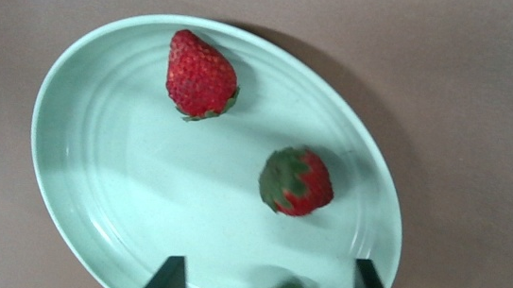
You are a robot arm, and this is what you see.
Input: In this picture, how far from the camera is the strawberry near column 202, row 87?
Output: Roughly 15.1 cm
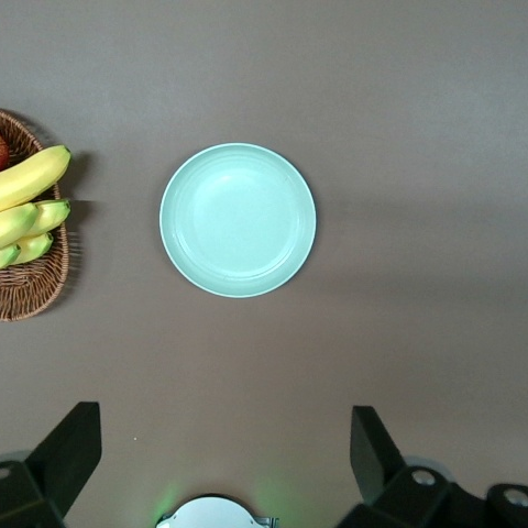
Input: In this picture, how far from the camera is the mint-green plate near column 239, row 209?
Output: Roughly 56.1 cm
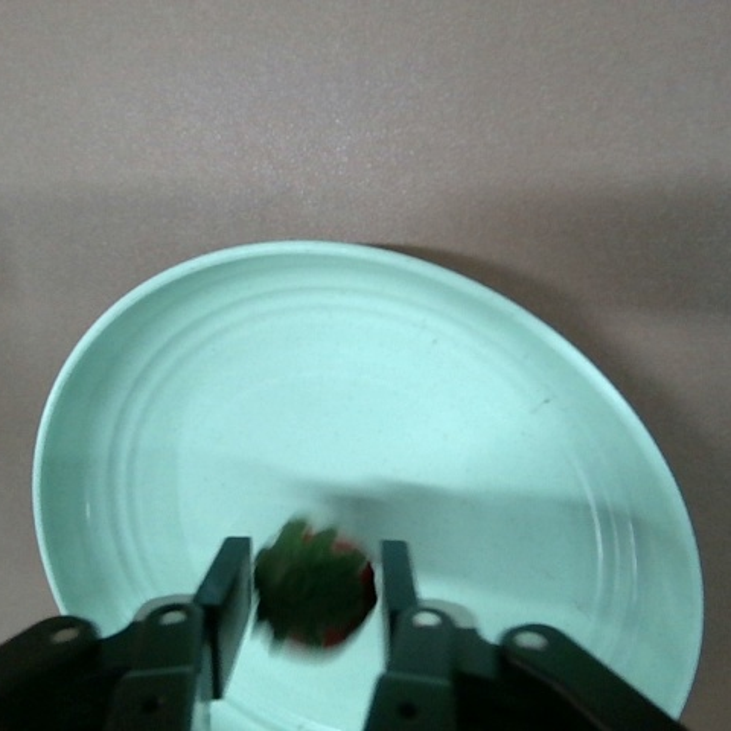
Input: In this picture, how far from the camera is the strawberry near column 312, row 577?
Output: Roughly 14.9 cm
